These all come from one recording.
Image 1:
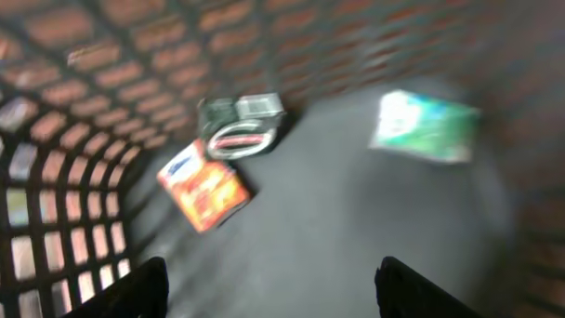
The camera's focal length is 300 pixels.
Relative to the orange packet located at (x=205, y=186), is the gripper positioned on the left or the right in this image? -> Right
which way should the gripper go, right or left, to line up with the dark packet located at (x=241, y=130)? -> Left
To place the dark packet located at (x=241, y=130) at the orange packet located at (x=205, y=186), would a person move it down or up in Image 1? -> Down
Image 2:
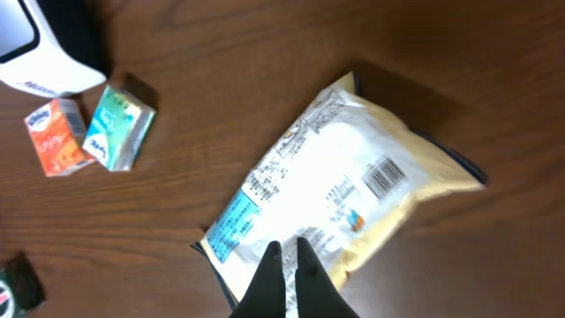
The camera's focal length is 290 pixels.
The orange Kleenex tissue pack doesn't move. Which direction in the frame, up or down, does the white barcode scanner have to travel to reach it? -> Down
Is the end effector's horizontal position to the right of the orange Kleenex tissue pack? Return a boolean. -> True
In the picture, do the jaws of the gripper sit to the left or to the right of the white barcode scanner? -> Right
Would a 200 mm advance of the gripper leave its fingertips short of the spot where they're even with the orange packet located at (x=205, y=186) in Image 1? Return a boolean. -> False
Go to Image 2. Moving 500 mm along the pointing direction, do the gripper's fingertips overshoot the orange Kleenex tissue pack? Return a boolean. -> True
